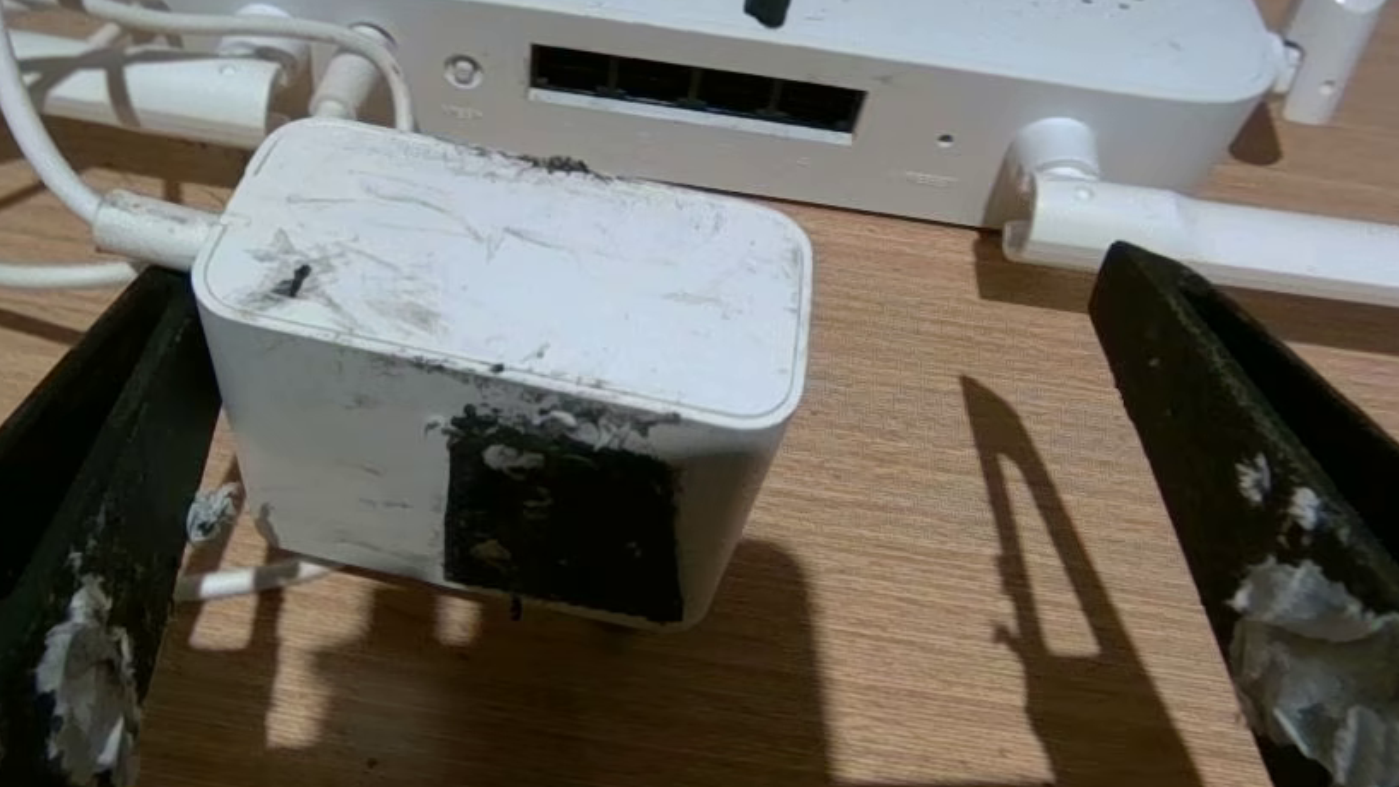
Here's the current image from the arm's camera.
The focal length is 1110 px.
Check whether the width of the adapter is under 3.9 inches.
Answer: Yes
Work out how far the adapter is from the camera's viewpoint. In inches, please. Number only.
Answer: 3.5
